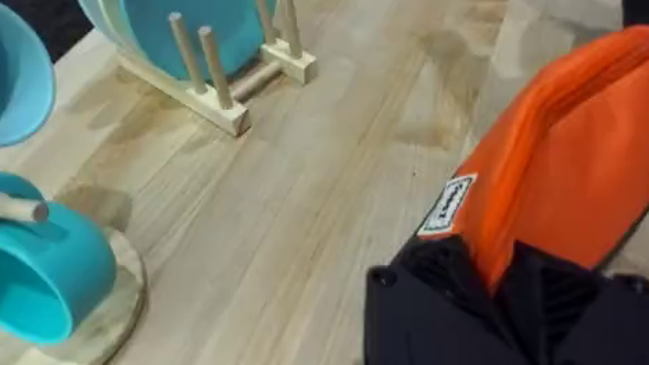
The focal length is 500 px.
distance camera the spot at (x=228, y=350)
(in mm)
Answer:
250
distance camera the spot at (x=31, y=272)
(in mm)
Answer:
230
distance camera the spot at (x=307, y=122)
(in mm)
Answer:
348
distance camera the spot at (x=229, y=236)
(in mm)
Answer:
294
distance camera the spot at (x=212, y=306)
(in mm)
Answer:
267
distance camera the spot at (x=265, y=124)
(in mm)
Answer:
351
